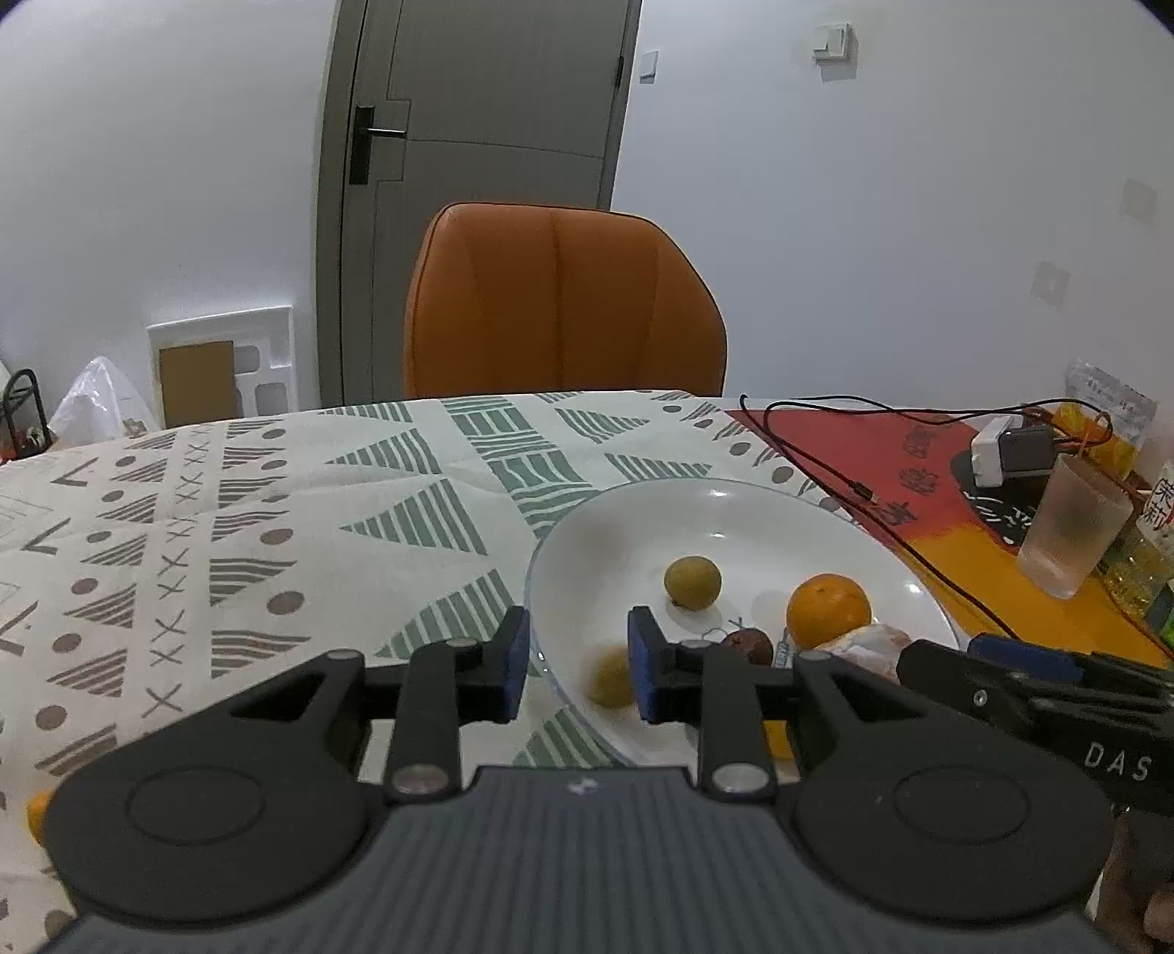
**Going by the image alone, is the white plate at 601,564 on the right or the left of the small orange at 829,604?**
Left

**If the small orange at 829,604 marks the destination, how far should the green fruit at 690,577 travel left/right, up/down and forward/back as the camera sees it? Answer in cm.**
Right 6.1 centimeters, down 1.0 centimeters and back 2.6 centimeters

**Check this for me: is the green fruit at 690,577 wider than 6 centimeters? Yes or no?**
No

